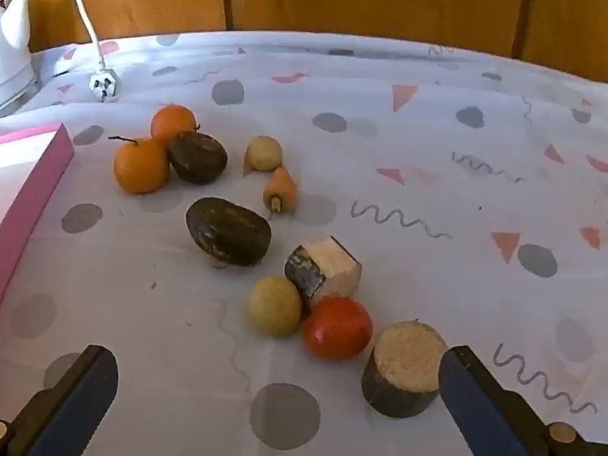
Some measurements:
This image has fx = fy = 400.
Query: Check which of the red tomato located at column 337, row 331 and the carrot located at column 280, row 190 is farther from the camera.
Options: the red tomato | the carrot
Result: the carrot
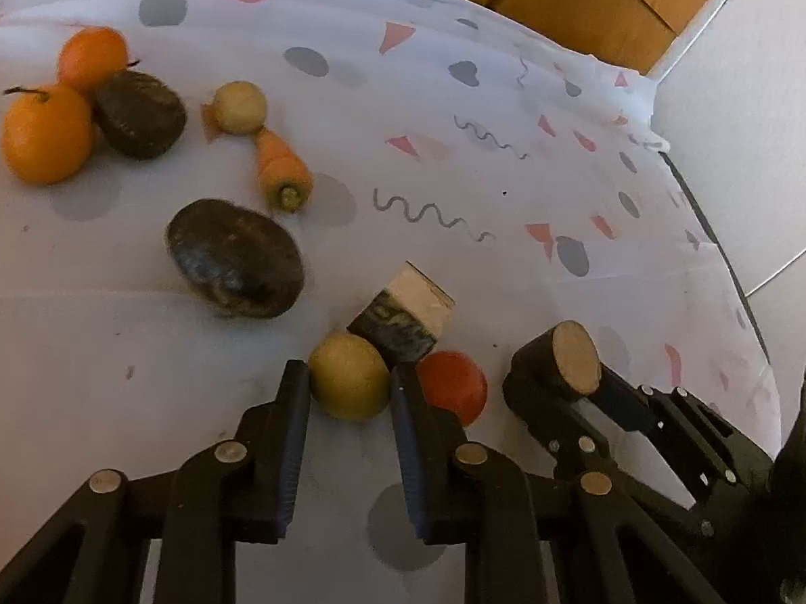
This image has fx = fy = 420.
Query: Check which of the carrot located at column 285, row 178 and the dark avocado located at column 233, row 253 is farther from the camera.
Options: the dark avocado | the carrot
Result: the carrot
